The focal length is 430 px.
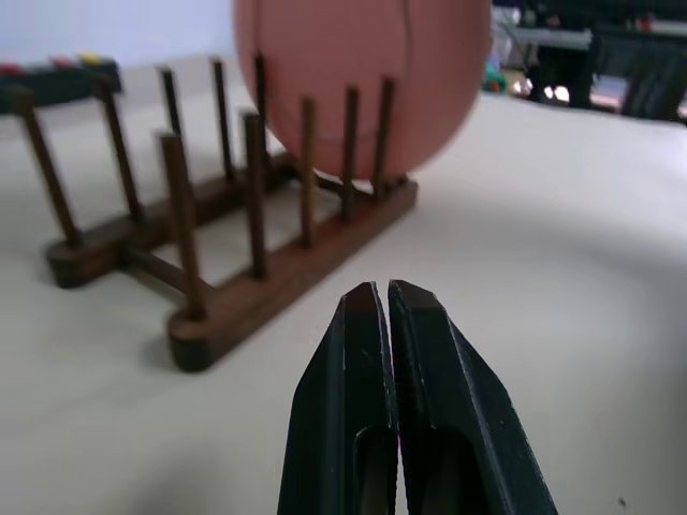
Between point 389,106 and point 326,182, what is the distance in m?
0.094

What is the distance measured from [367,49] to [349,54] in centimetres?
1.4

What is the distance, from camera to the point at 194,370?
0.611 feet

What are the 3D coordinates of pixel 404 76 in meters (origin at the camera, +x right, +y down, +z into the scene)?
(0.038, -0.111, 0.257)

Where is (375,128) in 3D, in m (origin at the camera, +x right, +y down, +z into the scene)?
(0.021, -0.086, 0.280)

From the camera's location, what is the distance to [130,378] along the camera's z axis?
0.592 ft

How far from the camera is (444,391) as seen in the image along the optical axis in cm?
6.3

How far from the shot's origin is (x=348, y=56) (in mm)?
271

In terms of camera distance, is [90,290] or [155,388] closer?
[155,388]

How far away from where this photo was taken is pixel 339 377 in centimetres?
6.6

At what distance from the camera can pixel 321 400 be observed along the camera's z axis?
6.4 cm

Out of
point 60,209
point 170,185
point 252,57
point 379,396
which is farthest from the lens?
point 252,57

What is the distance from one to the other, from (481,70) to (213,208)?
0.649ft

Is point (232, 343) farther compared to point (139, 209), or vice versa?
point (139, 209)

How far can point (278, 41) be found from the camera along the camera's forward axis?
11.63 inches

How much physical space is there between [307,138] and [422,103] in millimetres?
90

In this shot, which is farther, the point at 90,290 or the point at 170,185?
the point at 90,290

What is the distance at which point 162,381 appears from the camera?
180 mm

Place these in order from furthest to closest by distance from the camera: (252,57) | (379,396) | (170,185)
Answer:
(252,57), (170,185), (379,396)

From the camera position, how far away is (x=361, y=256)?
0.901ft

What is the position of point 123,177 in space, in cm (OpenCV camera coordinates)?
(-12.8, -4.8, 24.7)

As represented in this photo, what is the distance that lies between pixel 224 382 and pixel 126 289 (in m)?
0.090

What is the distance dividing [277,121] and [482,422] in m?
0.306
